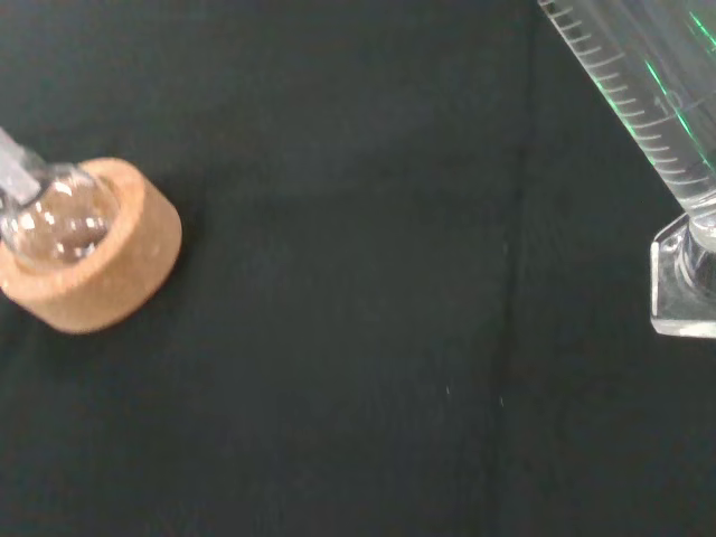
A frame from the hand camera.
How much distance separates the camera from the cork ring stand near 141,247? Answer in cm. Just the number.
30.2
